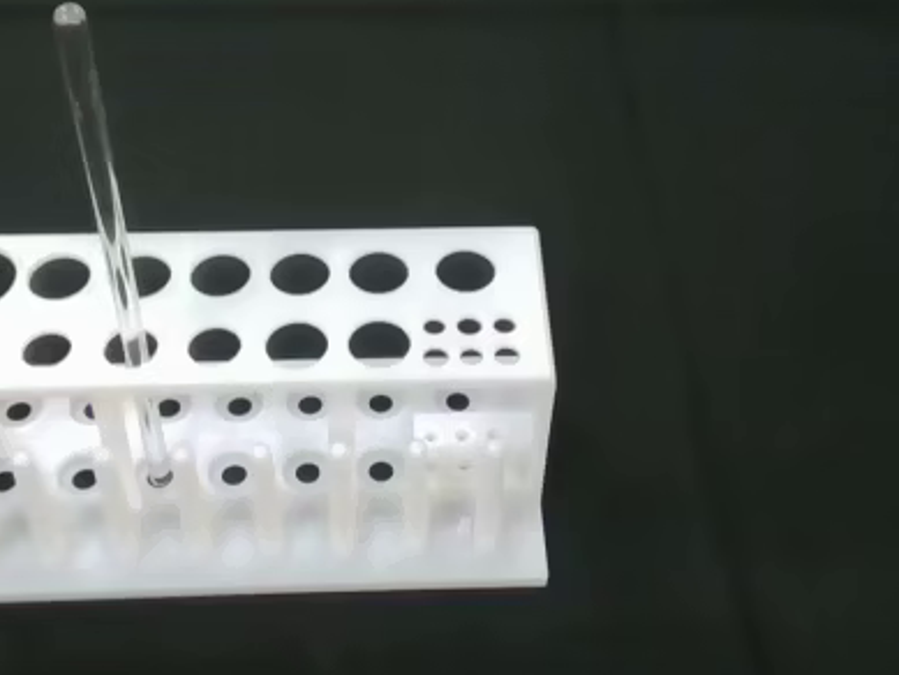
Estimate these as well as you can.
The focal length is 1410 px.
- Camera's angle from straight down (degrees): 38°
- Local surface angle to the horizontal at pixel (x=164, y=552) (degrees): 5°
